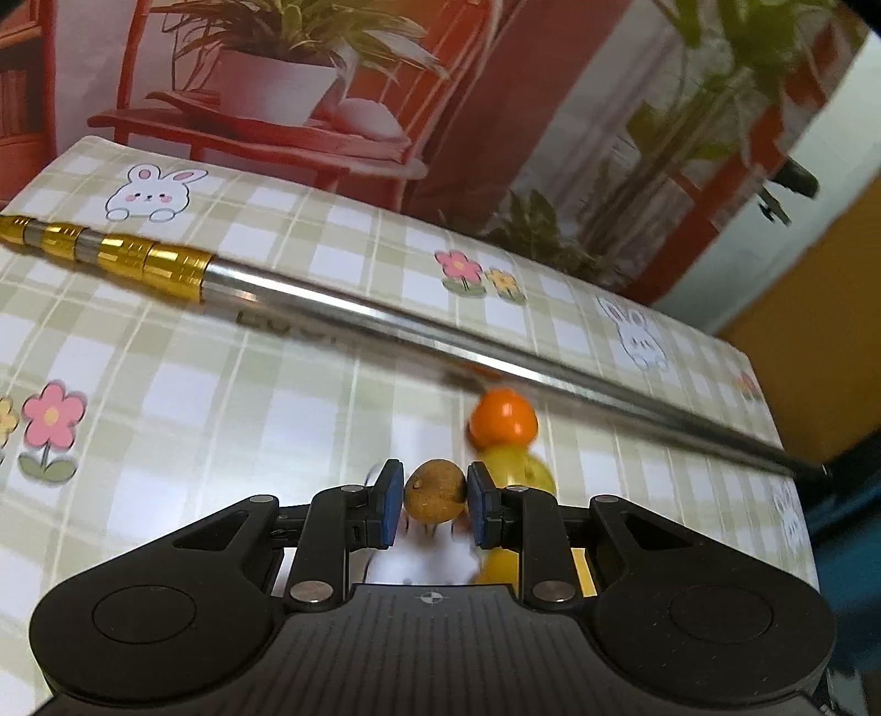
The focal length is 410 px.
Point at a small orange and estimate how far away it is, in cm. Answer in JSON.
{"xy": [502, 416], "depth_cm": 21.5}
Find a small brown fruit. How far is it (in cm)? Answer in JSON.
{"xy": [435, 491], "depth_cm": 13.7}
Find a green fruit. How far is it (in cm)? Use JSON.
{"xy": [509, 463], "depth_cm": 18.7}
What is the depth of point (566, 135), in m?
0.446
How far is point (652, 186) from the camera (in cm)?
49.8
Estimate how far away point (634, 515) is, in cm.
8.3
